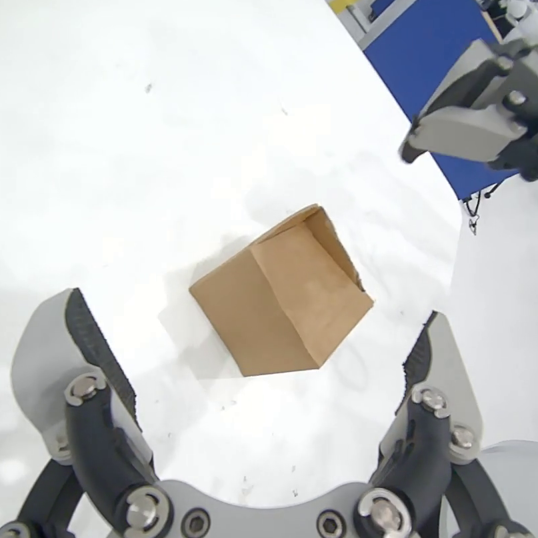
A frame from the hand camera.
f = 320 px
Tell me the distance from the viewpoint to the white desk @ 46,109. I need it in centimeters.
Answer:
Somewhere near 20.4 centimeters.
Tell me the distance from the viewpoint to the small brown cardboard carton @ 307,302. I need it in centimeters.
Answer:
Somewhere near 19.6 centimeters.
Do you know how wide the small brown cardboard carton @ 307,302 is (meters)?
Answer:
Maybe 0.108 meters.
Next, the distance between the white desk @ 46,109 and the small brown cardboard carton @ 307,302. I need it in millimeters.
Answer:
I get 215 millimeters.
